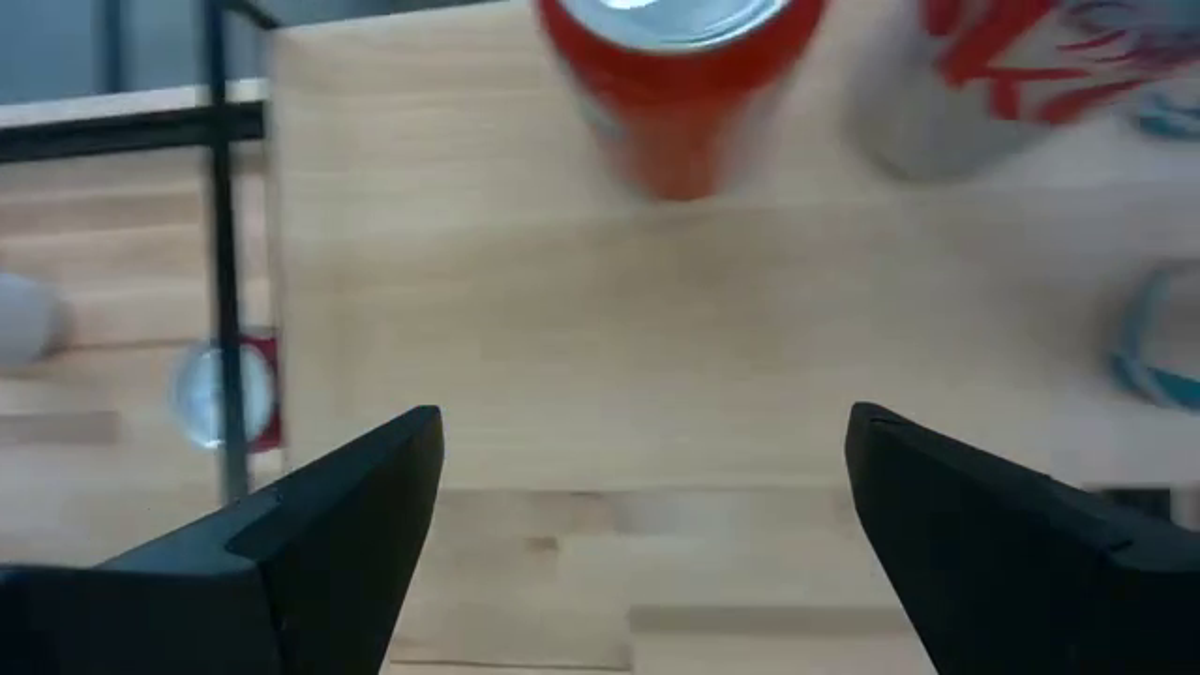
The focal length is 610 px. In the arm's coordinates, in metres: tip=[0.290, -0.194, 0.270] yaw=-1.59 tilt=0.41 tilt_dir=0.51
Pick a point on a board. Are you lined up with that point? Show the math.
Board: pixel (563, 280)
Where the gripper would land: (696, 382)
Offset right in the image ≈ -0.051 m
Offset up in the image ≈ 0.039 m
Image right, in the arm's axes = (cos(yaw), sin(yaw)) = (cos(-1.59), sin(-1.59)) = (-0.019, -1.000)
Image up, in the arm's axes = (-sin(yaw), cos(yaw)) = (1.000, -0.019)
Move = offset right · image right + offset up · image up = -0.051 · (-0.019, -1.000) + 0.039 · (1.000, -0.019) = (0.040, 0.050) m
Goal = tip + move = (0.290, -0.194) + (0.040, 0.050) = (0.330, -0.144) m
Distance to move = √(0.040² + 0.050²) = 0.064 m
Lined up (within 0.02 m)? 0.064 ≥ 0.02, so no
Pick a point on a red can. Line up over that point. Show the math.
Red can: pixel (679, 75)
Where the gripper would land: (696, 382)
Offset right in the image ≈ 0.004 m
Offset up in the image ≈ 0.068 m
Image right, in the arm's axes = (cos(yaw), sin(yaw)) = (cos(-1.59), sin(-1.59)) = (-0.019, -1.000)
Image up, in the arm's axes = (-sin(yaw), cos(yaw)) = (1.000, -0.019)
Move = offset right · image right + offset up · image up = 0.004 · (-0.019, -1.000) + 0.068 · (1.000, -0.019) = (0.068, -0.005) m
Goal = tip + move = (0.290, -0.194) + (0.068, -0.005) = (0.358, -0.199) m
Distance to move = √(0.068² + (-0.005)²) = 0.068 m
Already lined up (within 0.02 m)? 0.068 ≥ 0.02, so no
